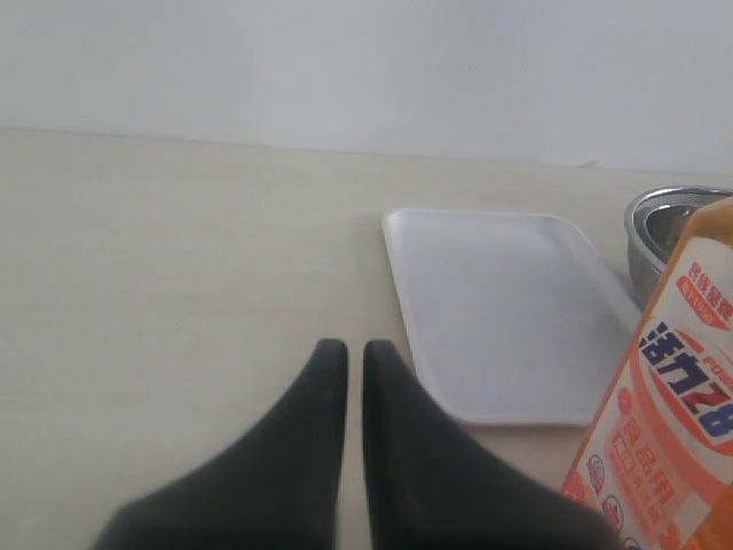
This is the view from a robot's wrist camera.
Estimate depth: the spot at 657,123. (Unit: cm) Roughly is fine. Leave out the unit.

69

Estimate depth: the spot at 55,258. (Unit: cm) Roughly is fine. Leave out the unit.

45

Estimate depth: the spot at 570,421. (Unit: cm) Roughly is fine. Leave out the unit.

36

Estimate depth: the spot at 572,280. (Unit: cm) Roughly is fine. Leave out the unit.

49

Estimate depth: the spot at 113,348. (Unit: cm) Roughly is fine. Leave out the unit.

37

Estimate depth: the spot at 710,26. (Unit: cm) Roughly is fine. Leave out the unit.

63

